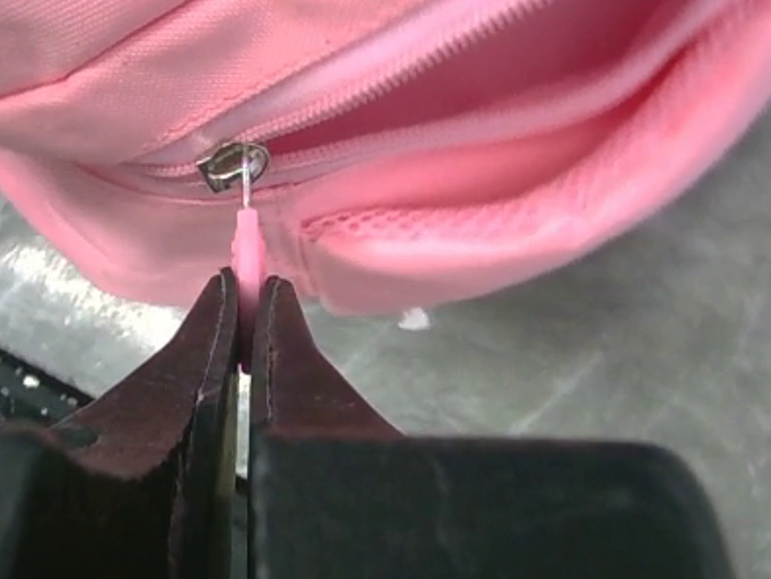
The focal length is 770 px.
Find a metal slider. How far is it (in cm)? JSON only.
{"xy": [228, 163], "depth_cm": 13.7}
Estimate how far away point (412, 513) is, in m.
0.03
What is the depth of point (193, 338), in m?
0.11
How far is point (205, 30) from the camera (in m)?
0.12
